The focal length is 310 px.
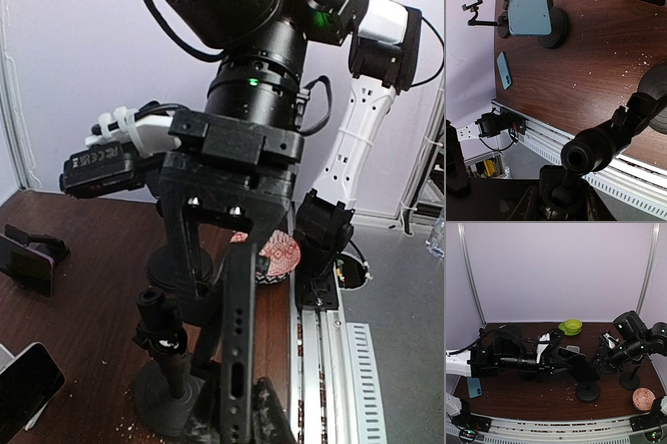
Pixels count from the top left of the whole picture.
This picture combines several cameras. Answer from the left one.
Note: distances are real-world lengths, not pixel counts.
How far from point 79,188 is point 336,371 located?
1.268ft

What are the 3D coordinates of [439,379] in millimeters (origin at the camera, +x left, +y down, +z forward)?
(-323, 235, 345)

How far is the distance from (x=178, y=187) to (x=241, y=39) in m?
0.091

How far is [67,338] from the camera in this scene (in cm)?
39.7

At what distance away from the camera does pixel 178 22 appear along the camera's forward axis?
52.1 cm

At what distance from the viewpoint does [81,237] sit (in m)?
0.582

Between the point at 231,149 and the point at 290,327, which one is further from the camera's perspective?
the point at 290,327

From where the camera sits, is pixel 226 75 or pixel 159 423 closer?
pixel 226 75

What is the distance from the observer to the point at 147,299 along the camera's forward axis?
182 millimetres

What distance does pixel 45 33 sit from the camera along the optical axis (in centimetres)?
55.2

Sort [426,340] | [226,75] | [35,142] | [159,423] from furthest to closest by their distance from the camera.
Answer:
[35,142], [426,340], [159,423], [226,75]

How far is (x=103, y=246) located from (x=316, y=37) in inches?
19.98

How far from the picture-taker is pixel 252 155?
0.440ft

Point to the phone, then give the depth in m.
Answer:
[239, 342], 0.066 m

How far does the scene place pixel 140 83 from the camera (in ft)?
1.989

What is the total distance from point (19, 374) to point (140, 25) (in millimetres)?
630

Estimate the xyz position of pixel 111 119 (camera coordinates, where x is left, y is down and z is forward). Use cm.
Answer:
(6.5, -6.0, 17.0)

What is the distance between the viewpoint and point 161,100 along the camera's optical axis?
624 millimetres
